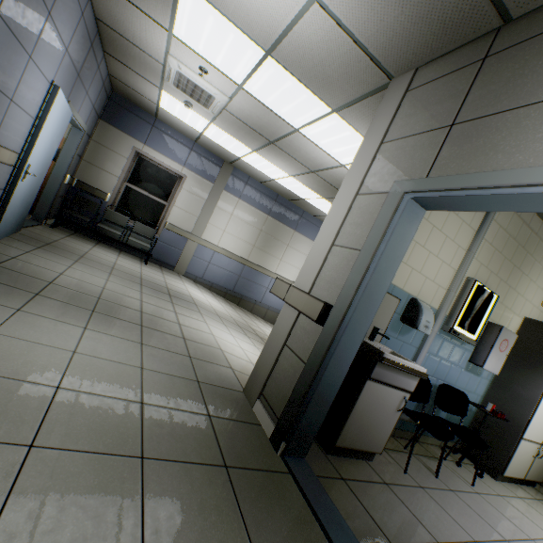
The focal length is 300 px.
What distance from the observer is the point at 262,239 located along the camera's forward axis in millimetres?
9090

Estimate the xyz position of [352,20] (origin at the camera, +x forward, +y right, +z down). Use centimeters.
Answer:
(249, 66, -202)

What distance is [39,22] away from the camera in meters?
3.14

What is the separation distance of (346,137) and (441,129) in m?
2.29

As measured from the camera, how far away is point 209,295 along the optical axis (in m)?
7.79

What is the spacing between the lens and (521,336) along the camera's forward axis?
13.4 ft

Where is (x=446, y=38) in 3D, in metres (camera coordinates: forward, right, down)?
(2.26, 1.29, -1.72)

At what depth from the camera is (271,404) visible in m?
2.48

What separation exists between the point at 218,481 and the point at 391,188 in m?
2.24

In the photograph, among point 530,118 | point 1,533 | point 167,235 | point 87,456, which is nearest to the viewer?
point 1,533

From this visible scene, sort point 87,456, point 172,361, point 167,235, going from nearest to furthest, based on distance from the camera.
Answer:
point 87,456 < point 172,361 < point 167,235

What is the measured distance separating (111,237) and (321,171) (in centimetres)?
495

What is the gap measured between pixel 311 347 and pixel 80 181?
717cm

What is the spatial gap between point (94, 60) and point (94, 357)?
519 cm

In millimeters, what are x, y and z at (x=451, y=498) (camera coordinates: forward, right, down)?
(2693, 1667, 2104)

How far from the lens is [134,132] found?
7333mm

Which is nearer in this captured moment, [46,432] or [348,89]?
[46,432]

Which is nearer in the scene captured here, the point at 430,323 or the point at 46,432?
the point at 46,432

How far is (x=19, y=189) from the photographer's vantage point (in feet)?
12.5

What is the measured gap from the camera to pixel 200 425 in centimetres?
207

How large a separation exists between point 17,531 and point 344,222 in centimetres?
259

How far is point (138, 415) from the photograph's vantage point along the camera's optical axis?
1.89 metres
